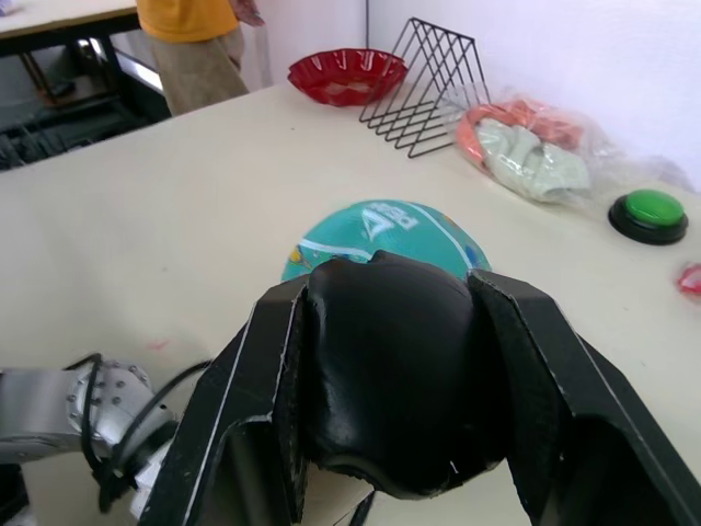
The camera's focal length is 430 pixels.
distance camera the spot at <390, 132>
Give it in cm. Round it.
75
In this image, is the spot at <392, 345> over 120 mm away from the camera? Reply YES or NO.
NO
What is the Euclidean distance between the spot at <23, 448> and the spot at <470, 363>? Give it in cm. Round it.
33
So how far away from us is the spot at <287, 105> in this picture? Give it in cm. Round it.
85
